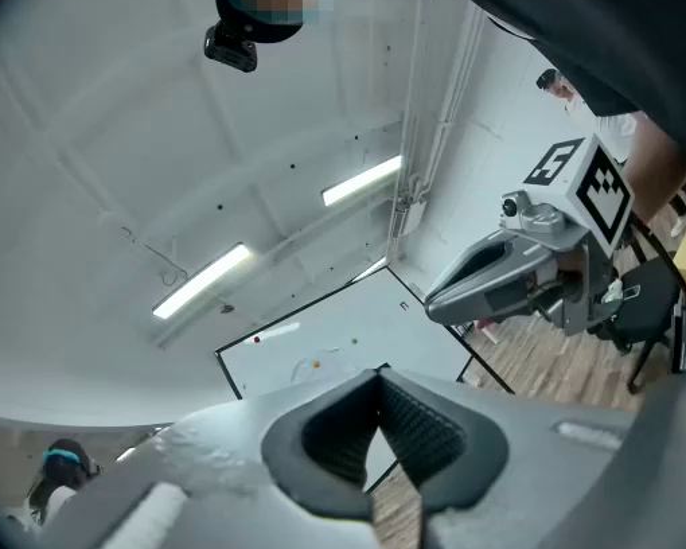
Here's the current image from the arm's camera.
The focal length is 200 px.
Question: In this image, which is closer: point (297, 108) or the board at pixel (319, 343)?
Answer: board at pixel (319, 343)

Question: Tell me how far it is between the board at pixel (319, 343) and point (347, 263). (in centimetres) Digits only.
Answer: 383.1

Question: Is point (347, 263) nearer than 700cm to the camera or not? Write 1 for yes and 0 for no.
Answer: 1

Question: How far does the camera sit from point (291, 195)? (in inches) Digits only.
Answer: 111.1

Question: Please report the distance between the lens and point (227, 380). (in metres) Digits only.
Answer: 0.822

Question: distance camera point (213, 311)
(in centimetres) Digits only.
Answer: 326.0

